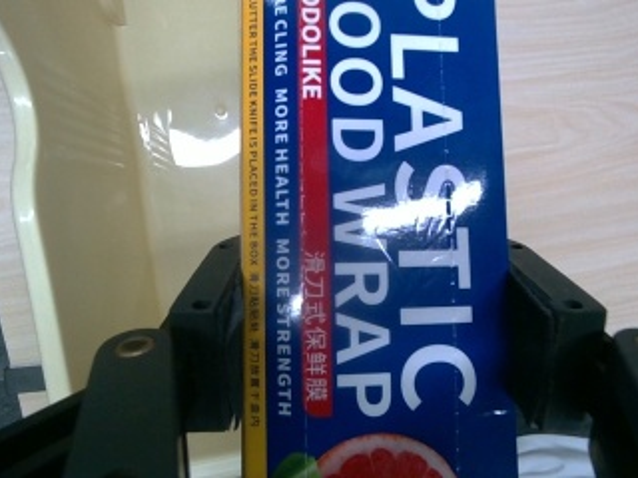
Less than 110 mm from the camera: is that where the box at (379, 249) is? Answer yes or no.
Yes.
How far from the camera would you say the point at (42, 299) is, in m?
0.188 m.
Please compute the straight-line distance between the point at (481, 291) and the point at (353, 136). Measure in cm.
4.1 cm.
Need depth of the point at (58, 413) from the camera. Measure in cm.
6.6 cm.
